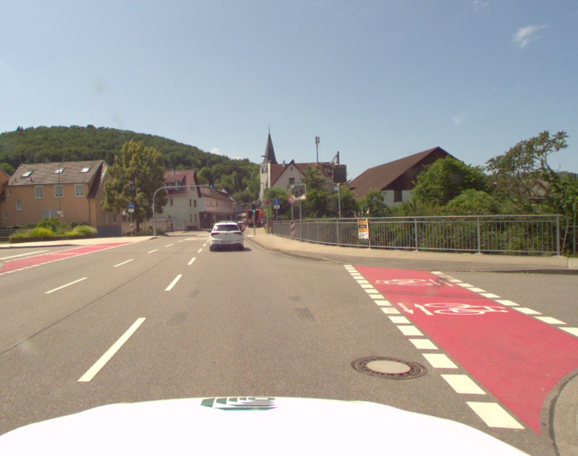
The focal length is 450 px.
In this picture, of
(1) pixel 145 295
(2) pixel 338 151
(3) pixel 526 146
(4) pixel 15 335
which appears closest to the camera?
(4) pixel 15 335

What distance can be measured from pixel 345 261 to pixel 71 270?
30.8 feet

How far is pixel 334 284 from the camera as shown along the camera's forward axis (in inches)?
431

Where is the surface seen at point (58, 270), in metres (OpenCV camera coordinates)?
(-8.09, 1.45, 14.90)

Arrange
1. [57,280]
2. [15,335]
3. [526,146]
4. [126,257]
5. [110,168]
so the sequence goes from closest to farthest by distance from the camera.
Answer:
1. [15,335]
2. [57,280]
3. [526,146]
4. [126,257]
5. [110,168]

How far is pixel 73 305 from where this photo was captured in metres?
8.19

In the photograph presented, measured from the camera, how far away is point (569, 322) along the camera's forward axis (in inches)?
288

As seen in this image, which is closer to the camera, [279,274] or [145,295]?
[145,295]

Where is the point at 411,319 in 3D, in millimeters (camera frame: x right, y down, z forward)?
(1810, 1396, 7355)

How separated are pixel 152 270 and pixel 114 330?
824 cm

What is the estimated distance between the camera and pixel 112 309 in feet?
25.5

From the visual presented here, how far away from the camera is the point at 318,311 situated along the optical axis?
7.89 metres

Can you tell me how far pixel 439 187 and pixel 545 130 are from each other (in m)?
25.9

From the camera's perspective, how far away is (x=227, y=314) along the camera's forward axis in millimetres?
7549

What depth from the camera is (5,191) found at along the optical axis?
52.0 m

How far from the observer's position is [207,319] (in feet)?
23.7

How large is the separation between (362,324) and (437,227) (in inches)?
477

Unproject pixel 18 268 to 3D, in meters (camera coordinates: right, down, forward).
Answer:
(-9.97, 1.47, 15.45)

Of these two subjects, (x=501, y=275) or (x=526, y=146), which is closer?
(x=501, y=275)

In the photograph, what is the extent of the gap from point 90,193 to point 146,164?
26.2ft

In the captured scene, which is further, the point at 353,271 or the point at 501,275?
the point at 353,271

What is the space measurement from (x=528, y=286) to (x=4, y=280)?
13652mm

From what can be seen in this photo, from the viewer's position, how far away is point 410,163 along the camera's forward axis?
59.2 m
